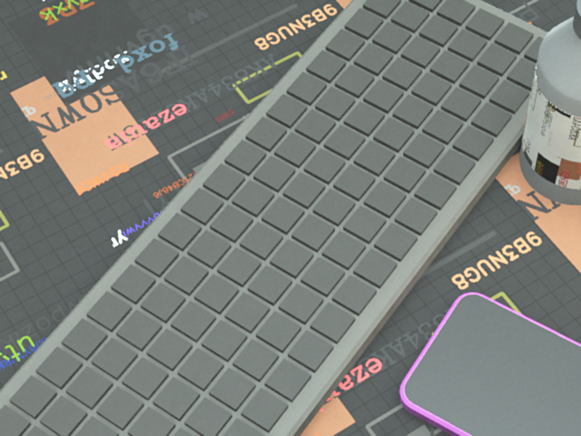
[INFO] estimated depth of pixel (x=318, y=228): 70 centimetres
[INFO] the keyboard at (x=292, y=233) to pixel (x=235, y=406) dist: 10 centimetres
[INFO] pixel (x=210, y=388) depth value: 66 centimetres
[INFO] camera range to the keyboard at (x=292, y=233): 70 centimetres
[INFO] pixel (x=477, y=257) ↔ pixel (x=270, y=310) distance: 11 centimetres
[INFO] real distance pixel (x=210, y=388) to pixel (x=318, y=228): 10 centimetres
